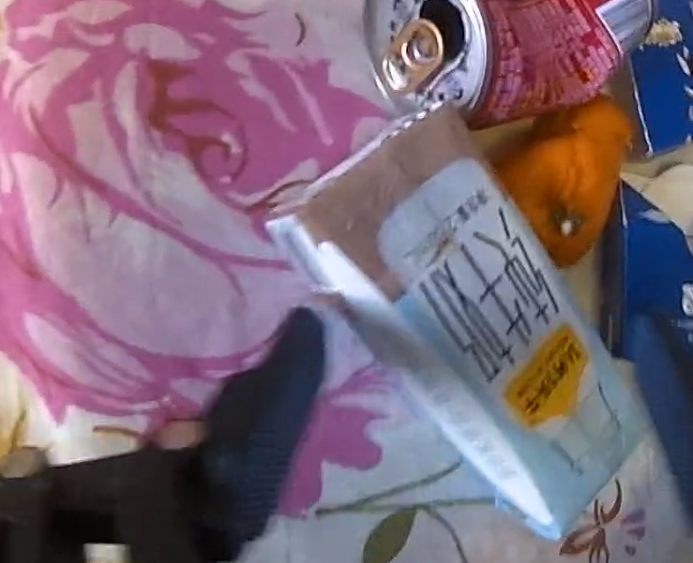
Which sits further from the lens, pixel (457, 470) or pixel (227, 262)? Pixel (457, 470), it's more distant.
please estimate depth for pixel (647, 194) Pixel (647, 194) sits about 19.6 centimeters away.
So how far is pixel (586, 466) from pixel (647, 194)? I'd say 11.2 centimeters.
